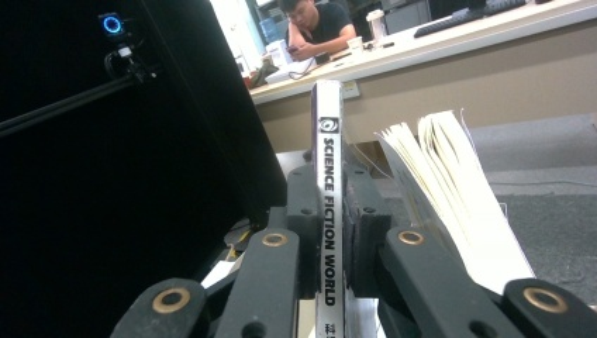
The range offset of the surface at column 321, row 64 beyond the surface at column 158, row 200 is 0.44 meters.
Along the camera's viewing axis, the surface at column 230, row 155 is 1.55 meters out.
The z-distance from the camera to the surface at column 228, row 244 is 1.72 meters.
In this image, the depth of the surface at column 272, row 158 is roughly 1.53 meters.
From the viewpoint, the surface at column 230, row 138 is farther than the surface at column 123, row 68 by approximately 0.32 meters.
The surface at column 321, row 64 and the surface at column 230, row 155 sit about 0.77 meters from each other.
